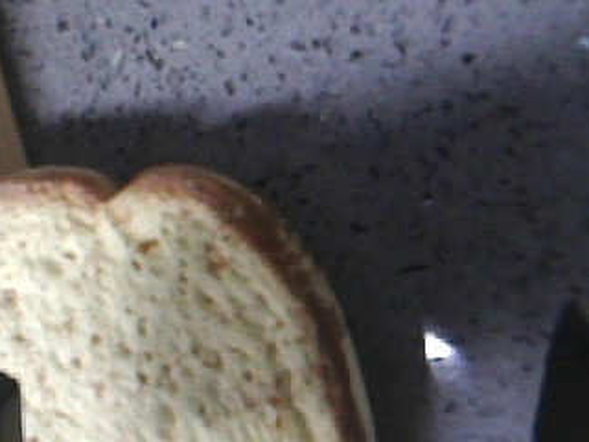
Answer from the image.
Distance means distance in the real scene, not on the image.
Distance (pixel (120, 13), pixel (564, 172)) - 9.1 cm.
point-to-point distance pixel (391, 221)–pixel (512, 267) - 2.3 cm.
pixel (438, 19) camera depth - 16.1 cm.
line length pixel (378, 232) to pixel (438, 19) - 4.0 cm.
